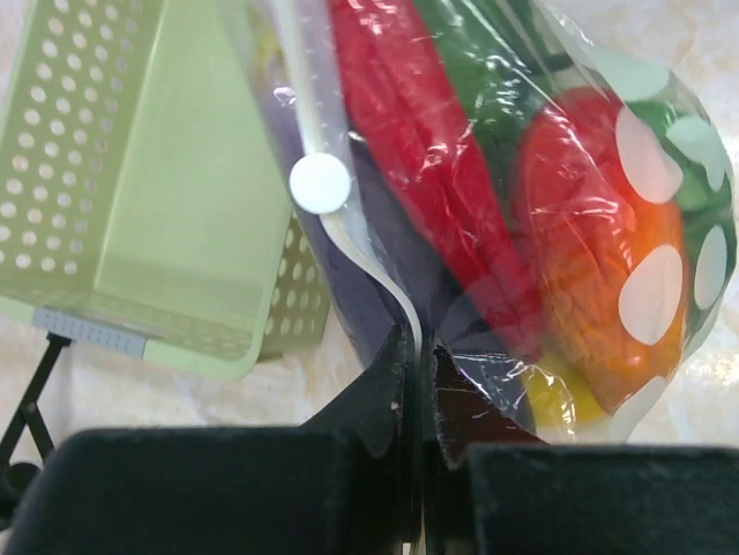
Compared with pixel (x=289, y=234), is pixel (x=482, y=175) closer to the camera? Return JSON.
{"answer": true}
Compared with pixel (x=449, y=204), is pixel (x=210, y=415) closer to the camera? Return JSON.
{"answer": false}
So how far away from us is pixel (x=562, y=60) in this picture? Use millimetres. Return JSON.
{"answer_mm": 139}
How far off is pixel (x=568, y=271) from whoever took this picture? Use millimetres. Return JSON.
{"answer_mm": 137}
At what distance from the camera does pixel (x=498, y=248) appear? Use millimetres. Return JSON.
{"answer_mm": 137}
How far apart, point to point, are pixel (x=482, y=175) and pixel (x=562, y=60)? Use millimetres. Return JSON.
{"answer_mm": 44}
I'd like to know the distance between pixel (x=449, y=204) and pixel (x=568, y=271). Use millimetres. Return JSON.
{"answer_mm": 39}
